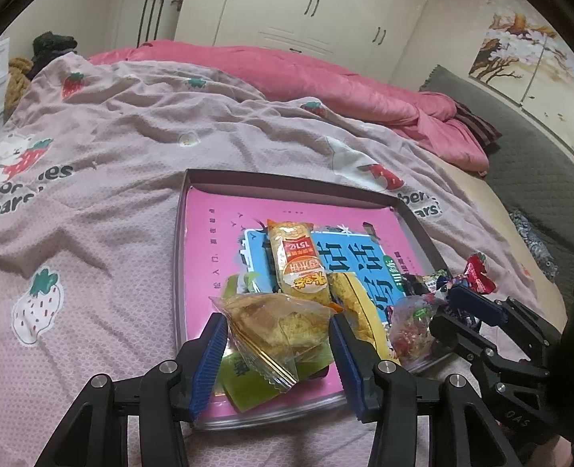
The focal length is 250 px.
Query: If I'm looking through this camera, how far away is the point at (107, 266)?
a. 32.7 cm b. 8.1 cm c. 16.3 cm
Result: c
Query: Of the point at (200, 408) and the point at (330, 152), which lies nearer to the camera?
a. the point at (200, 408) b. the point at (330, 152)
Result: a
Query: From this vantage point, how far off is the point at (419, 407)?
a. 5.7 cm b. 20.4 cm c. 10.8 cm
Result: a
